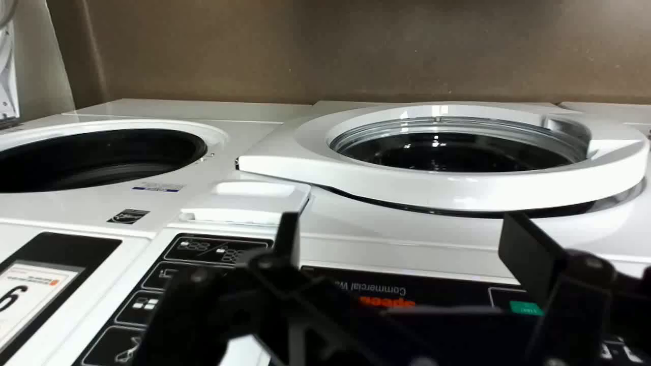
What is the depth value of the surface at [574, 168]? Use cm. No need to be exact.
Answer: Maybe 44 centimetres.
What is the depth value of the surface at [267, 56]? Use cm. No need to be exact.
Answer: Maybe 104 centimetres.
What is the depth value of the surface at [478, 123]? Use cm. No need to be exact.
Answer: Maybe 76 centimetres.
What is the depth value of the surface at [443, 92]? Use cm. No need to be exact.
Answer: Maybe 100 centimetres.
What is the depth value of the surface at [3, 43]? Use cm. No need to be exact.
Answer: Maybe 82 centimetres.
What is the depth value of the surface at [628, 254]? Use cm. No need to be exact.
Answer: Maybe 36 centimetres.
